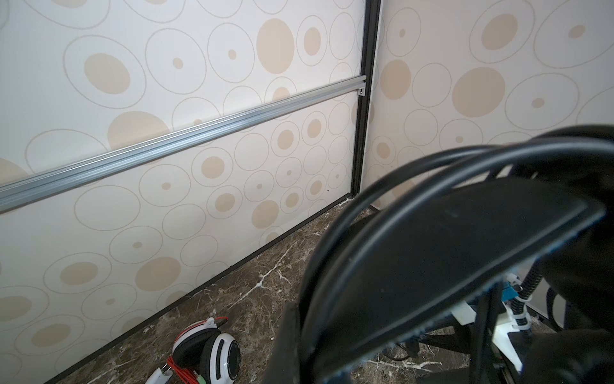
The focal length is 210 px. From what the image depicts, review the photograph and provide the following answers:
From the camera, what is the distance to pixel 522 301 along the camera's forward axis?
23.5cm

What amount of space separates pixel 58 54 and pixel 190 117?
0.642 ft

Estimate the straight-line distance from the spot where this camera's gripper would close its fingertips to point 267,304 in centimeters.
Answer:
57.1

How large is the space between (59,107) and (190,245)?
0.39 meters

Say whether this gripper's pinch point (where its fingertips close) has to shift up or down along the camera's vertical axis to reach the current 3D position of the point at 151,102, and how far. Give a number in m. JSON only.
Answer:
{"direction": "up", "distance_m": 0.213}

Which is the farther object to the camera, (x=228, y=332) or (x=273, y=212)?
(x=273, y=212)

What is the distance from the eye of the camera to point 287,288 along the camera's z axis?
0.63 meters

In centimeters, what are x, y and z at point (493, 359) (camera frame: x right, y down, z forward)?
(21.1, 17.5, 24.0)

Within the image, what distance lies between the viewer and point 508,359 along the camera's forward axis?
235 millimetres

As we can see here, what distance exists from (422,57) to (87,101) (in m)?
0.75

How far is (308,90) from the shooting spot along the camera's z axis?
62.2cm

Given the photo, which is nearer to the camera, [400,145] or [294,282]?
[294,282]

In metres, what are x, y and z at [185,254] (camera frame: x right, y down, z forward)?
(-0.339, 0.167, 0.613)

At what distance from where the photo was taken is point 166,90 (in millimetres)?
425

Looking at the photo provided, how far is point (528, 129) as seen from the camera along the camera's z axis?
0.47 meters

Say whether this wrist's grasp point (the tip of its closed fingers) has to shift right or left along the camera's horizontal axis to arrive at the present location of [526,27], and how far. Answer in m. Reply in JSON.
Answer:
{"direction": "right", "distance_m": 0.429}

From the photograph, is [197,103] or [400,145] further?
[400,145]

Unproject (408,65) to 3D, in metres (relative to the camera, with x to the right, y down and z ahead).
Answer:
(0.297, -0.337, 0.615)

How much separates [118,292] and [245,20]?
0.67 meters

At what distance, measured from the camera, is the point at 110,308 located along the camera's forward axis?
0.54 metres

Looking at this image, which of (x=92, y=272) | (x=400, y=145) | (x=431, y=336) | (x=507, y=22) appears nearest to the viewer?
(x=431, y=336)

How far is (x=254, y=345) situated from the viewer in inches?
20.74

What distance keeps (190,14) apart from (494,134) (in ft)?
2.30

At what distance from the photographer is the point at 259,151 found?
61.8 cm

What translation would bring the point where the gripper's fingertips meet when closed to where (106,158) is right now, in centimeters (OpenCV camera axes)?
(-35.9, -10.7, 29.6)

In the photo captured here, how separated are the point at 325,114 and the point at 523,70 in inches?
18.14

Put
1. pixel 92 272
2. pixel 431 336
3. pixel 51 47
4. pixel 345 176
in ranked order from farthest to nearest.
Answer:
pixel 345 176, pixel 92 272, pixel 51 47, pixel 431 336
